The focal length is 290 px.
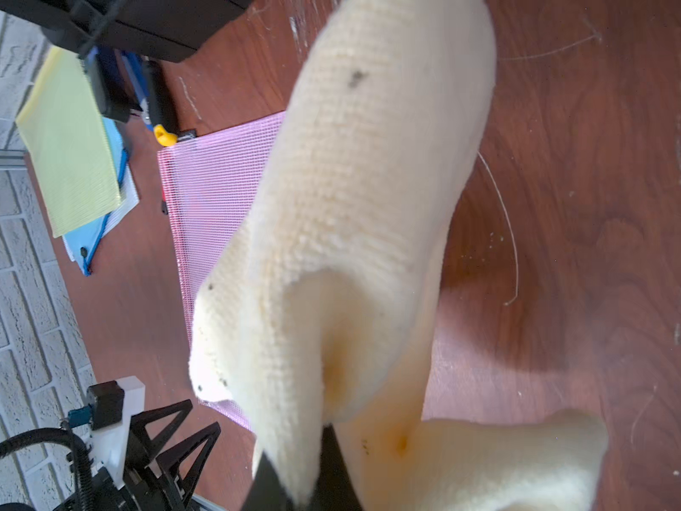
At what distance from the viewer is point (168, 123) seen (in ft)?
0.953

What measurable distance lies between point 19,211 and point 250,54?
78.4cm

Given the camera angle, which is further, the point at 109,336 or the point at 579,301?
the point at 109,336

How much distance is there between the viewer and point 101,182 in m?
0.404

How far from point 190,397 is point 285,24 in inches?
18.33

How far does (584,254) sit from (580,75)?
0.287 feet

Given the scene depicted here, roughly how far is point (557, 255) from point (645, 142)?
60 millimetres

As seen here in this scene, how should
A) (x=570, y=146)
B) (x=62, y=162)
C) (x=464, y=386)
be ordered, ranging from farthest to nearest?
(x=62, y=162)
(x=464, y=386)
(x=570, y=146)

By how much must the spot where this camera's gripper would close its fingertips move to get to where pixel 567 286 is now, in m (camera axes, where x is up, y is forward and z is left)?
(0.033, 0.087, -0.136)

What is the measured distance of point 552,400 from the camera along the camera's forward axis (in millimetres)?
195

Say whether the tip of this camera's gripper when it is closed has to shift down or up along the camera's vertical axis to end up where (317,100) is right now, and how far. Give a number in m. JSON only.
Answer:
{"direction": "up", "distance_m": 0.079}

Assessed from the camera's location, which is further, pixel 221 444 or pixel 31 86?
pixel 31 86

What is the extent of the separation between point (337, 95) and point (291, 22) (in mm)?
219

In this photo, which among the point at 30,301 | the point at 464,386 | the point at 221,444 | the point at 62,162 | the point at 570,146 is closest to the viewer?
the point at 570,146

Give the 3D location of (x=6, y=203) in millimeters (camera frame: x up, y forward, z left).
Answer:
(113, 582, 789)

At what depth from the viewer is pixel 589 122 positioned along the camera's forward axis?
0.162m

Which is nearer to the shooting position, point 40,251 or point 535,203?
point 535,203

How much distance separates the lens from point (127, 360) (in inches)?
19.97

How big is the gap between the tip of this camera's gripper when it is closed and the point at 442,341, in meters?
0.151

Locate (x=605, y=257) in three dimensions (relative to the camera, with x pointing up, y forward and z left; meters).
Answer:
(-0.001, 0.172, -0.141)

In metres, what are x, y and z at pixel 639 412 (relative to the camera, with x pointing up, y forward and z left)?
(-0.079, 0.177, -0.160)

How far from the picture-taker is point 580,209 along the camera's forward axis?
0.563 ft

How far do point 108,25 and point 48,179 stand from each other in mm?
526

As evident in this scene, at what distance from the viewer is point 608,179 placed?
16.4cm

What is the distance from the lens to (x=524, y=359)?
20.1cm

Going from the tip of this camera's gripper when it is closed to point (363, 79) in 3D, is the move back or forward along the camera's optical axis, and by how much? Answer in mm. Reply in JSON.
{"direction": "back", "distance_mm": 40}

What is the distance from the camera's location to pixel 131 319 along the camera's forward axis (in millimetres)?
464
